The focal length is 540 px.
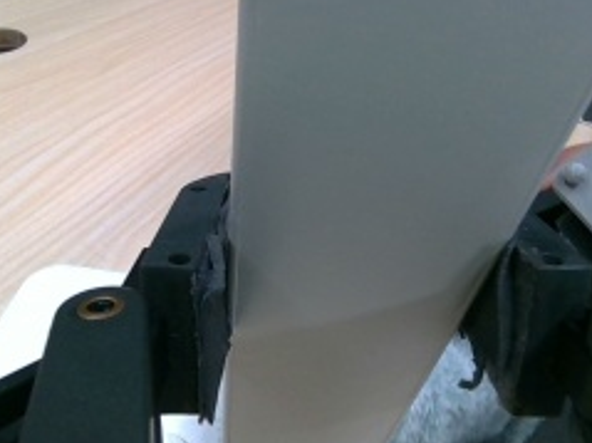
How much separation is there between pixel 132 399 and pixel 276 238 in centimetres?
3.3

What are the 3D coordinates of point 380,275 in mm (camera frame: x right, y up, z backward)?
(13, -8, -85)

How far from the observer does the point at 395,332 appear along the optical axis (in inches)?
3.69

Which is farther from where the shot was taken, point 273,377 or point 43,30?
point 43,30

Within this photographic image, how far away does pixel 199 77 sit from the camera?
42.9 centimetres

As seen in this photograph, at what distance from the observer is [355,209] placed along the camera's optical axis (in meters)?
0.076

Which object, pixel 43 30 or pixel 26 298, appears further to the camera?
pixel 43 30

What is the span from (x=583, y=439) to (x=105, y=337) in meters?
0.062

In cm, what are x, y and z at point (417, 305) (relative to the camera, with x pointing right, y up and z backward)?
(2.0, -1.4, -8.9)

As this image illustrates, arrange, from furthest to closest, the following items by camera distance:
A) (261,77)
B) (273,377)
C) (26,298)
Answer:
(26,298), (273,377), (261,77)

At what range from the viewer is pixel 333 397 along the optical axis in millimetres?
112

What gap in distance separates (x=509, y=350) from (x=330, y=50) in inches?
2.08

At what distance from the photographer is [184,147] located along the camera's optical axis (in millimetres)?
358

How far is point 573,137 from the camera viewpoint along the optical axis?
42.2 centimetres

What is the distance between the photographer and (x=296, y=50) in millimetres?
60

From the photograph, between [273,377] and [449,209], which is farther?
[273,377]

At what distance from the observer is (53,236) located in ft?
0.938

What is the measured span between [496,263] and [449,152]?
2.4 cm

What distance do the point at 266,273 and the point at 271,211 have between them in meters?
0.013

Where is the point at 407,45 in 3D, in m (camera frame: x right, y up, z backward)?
(0.012, 0.019, -0.058)

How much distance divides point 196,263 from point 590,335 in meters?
0.053

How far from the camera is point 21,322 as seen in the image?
0.245 m

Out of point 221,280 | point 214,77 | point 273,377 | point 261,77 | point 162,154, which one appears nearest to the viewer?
point 261,77
